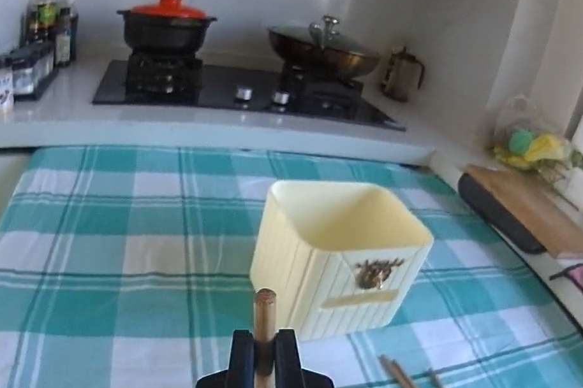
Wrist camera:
For the cream utensil box near column 332, row 287, the width is 17.5 centimetres.
Looking through the camera, the cream utensil box near column 332, row 287 is about 36.7 centimetres away.
Between the wooden chopstick near column 389, row 364 and the red lid near column 169, row 5, the greater distance from the camera belongs to the red lid.
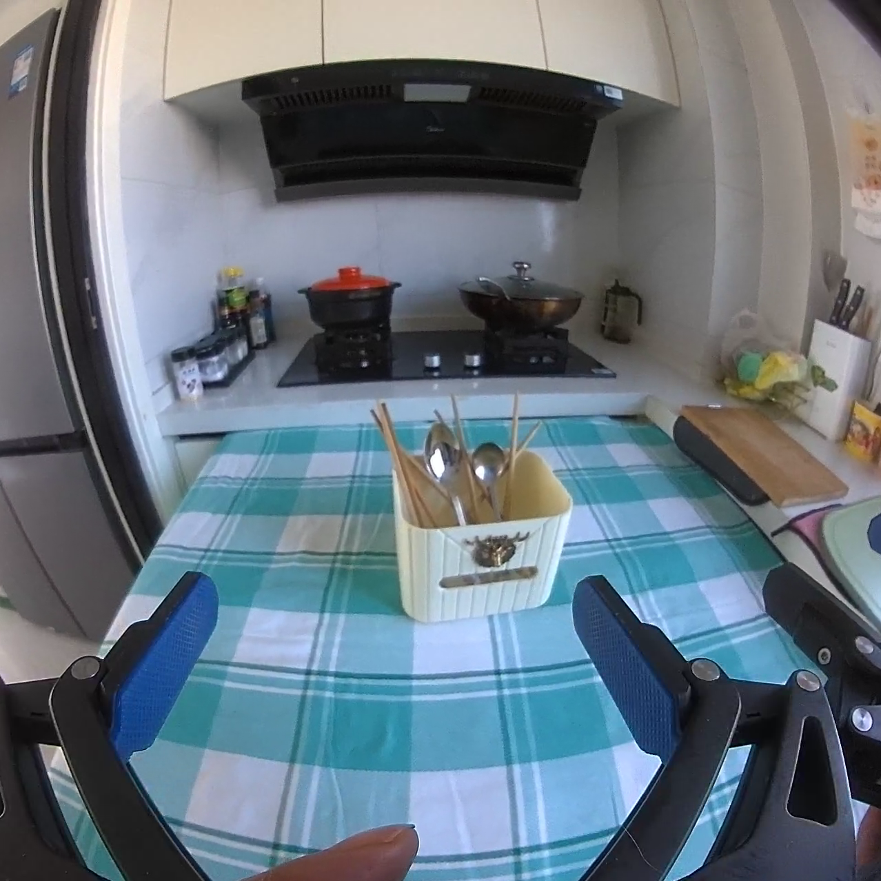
For the red-lidded pot near column 352, row 300, the width is 20.0 centimetres.
Looking through the camera, the fridge near column 53, row 502 is about 82.6 centimetres away.
